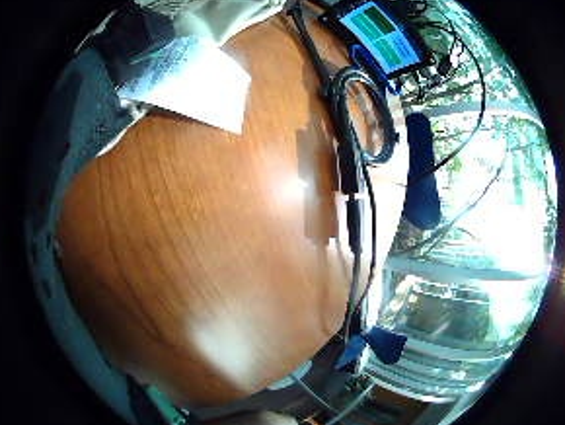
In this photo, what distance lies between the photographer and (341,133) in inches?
3.46

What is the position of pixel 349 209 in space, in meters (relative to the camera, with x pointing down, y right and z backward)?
(-0.001, 0.044, -0.094)

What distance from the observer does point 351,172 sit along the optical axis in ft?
0.291

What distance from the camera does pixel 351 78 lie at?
0.089 meters

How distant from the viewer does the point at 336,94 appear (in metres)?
0.085

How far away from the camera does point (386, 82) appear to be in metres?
0.145

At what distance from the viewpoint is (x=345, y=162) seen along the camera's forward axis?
0.091 metres

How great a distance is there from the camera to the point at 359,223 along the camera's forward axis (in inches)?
3.62

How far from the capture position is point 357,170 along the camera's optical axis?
0.283 feet

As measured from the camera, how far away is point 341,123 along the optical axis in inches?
3.39
